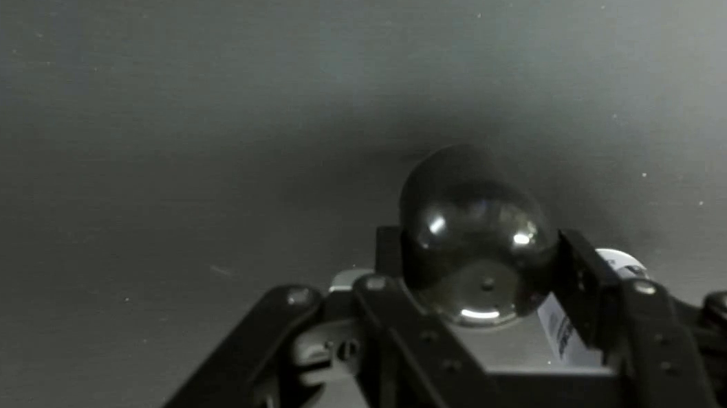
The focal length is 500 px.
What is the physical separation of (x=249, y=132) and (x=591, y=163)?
0.146 m

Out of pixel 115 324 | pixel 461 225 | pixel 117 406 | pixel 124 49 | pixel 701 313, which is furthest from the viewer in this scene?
pixel 117 406

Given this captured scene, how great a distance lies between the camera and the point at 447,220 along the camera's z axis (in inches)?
6.03

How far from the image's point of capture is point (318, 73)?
0.672 feet

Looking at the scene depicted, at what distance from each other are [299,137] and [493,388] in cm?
15.6

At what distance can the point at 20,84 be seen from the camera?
0.713 ft

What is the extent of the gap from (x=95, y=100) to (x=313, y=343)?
163 millimetres

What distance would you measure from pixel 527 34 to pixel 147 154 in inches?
6.56

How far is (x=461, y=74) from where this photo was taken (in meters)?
0.200

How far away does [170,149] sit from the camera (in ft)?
0.733

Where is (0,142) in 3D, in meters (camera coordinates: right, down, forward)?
(-0.158, -0.027, 0.229)

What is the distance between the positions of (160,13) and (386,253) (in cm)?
13.6

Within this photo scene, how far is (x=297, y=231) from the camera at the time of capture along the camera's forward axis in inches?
9.22

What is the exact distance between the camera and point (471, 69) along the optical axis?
199mm

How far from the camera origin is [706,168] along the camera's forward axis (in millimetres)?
206

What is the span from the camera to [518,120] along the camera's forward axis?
0.674 ft

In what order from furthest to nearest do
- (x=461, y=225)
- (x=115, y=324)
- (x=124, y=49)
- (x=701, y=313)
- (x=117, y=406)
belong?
1. (x=117, y=406)
2. (x=115, y=324)
3. (x=124, y=49)
4. (x=461, y=225)
5. (x=701, y=313)

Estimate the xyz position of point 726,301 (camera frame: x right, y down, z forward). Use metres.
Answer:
(0.084, 0.023, 0.113)

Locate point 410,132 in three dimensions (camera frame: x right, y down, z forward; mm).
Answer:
(20, -30, 211)

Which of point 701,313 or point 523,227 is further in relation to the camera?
point 523,227

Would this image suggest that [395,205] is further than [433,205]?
Yes

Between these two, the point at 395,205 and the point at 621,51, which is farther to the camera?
the point at 395,205

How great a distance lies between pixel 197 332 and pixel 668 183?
23.4 centimetres
